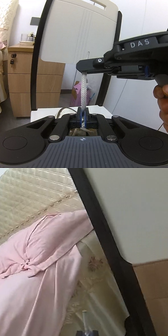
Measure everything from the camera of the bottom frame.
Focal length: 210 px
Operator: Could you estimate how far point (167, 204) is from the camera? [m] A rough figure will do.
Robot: 0.27 metres.
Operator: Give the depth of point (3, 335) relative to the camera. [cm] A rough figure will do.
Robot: It's about 47 centimetres away.
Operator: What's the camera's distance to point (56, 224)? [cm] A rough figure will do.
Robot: I'd say 79 centimetres.
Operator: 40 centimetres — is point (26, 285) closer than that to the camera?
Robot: no
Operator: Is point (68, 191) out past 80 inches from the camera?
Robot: no
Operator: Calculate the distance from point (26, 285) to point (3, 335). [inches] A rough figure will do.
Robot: Just about 7 inches.
